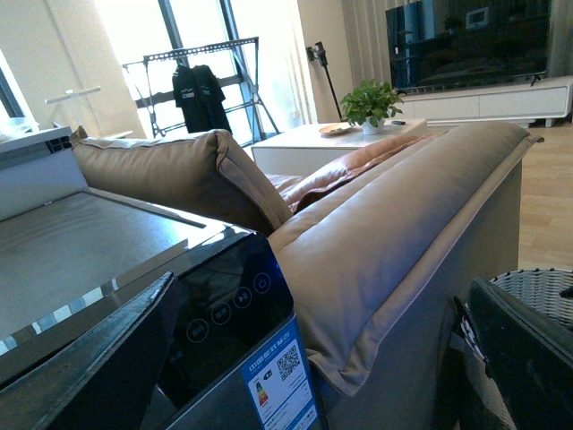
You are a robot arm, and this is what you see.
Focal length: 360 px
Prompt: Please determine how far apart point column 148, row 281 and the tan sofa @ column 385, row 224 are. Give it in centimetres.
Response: 41.1 cm

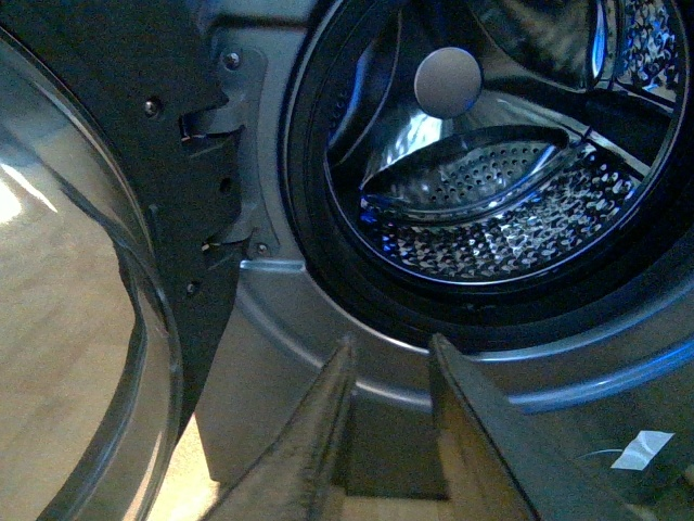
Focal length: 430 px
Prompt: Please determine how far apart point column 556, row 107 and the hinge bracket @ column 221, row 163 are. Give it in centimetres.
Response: 65.6 cm

